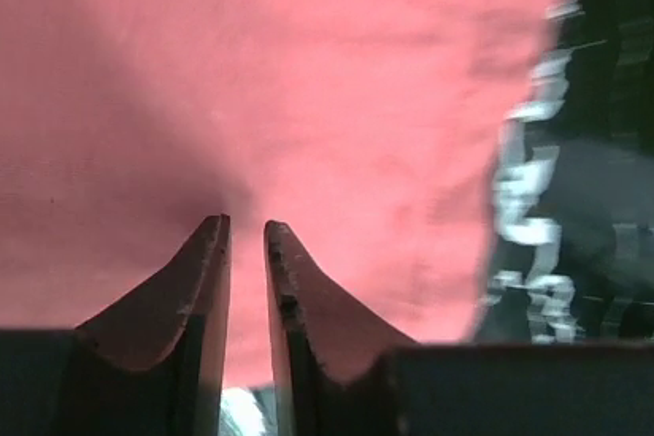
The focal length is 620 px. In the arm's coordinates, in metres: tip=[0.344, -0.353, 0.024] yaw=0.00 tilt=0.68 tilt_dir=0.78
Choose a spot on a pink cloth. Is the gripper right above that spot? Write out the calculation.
Pink cloth: pixel (70, 13)
Going straight down, the gripper lands at: (231, 223)
Gap right in the image: about -0.034 m
Gap up in the image: about 0.055 m
Image right, in the arm's axes = (cos(yaw), sin(yaw)) = (cos(0.00), sin(0.00)) = (1.000, 0.000)
Image up, in the arm's axes = (-sin(yaw), cos(yaw)) = (0.000, 1.000)
Move = gap right * image right + gap up * image up = -0.034 * (1.000, 0.000) + 0.055 * (0.000, 1.000) = (-0.034, 0.055) m
Target = tip + move = (0.344, -0.353) + (-0.034, 0.055) = (0.310, -0.298) m
Length of the move = sqrt((-0.034)^2 + 0.055^2) = 0.065 m
Lined up (within 0.02 m)? 0.065 >= 0.02, so no
